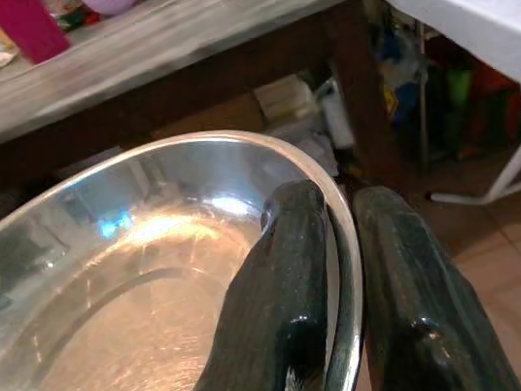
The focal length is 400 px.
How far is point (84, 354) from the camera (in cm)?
14.8
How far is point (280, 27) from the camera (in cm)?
51.0
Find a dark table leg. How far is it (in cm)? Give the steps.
Location: (357, 73)
Edges: (345, 104), (382, 94)
Apparent span = sqrt((382 - 345)^2 + (104 - 94)^2) = 38 px
True span ≈ 6.1 cm
Depth = focal length * true span / apparent span = 400 * 6.1 / 38 = 64.2 cm
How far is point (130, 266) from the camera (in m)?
0.172
